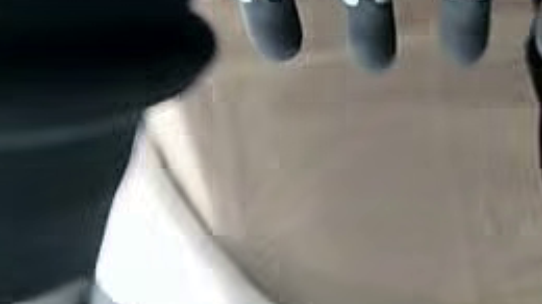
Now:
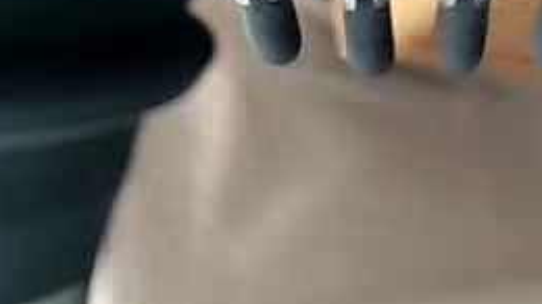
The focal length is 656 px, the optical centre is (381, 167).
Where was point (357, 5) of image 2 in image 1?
on the gripper
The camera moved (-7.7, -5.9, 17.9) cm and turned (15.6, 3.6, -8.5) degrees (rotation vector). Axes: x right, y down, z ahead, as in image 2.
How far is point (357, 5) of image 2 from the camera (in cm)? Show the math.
Match in image 1: it moves with the camera, so can't triangulate
Depth by eye ≈ 15.2 cm
